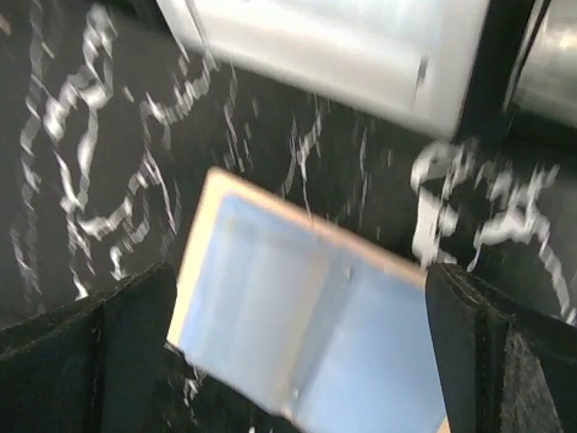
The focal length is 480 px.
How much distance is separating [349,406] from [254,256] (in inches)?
3.34

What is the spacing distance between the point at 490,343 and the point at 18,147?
300mm

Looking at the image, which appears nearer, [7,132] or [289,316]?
[289,316]

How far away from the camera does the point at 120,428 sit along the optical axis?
10.8 cm

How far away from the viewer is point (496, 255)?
0.190 metres

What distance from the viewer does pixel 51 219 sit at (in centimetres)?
30.2

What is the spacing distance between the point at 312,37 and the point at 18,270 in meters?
0.265

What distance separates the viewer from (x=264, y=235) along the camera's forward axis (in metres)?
0.233

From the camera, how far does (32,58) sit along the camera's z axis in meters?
0.284

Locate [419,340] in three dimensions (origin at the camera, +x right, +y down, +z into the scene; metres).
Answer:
(0.057, 0.054, 0.205)

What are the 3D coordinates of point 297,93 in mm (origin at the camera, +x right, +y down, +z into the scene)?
(4, -55, 215)

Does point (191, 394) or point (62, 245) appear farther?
point (62, 245)

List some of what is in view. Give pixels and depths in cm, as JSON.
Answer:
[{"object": "card holder", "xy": [301, 335], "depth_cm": 23.1}]

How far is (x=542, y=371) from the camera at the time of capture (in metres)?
0.072

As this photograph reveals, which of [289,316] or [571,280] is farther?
[289,316]

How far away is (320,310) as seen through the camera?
8.83 inches

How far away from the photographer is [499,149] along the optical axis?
0.182 meters

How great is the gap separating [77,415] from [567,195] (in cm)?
17.3
